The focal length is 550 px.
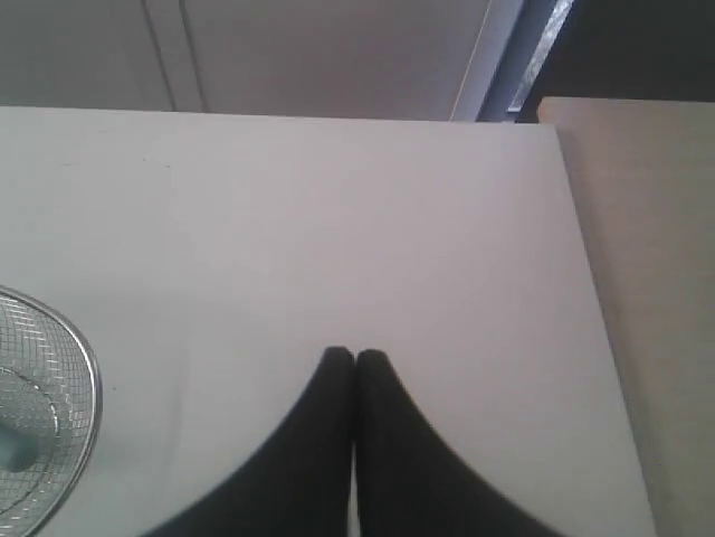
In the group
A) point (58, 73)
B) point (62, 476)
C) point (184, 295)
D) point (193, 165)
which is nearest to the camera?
point (62, 476)

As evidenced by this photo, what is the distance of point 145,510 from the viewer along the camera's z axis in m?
0.413

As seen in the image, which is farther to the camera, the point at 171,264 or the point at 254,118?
the point at 254,118

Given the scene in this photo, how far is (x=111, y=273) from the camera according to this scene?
0.507 meters

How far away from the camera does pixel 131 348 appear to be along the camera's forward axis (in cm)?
47.4

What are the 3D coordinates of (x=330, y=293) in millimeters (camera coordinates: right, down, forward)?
(-24, 46, 509)

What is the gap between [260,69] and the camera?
901 mm

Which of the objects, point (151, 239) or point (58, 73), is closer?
point (151, 239)

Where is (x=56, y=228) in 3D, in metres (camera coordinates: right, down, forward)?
(-0.284, -0.014, 0.526)

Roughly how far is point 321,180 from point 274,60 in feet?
1.317

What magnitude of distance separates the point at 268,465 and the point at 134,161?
21.89 inches

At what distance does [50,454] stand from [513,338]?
386mm

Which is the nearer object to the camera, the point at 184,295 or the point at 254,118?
the point at 184,295

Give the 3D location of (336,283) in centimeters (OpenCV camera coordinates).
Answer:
(-1.8, 3.7, 51.5)

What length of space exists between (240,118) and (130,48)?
36.4 centimetres

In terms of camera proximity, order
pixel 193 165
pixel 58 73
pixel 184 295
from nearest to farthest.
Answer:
pixel 184 295
pixel 193 165
pixel 58 73

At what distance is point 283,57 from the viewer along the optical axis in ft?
2.901

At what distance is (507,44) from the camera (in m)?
0.913

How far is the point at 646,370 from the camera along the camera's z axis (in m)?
0.503

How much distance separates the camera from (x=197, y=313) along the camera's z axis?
0.493m

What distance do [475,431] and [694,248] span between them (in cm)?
31.4

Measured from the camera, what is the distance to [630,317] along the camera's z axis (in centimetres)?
52.9

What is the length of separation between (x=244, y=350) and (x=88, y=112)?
32.6 centimetres
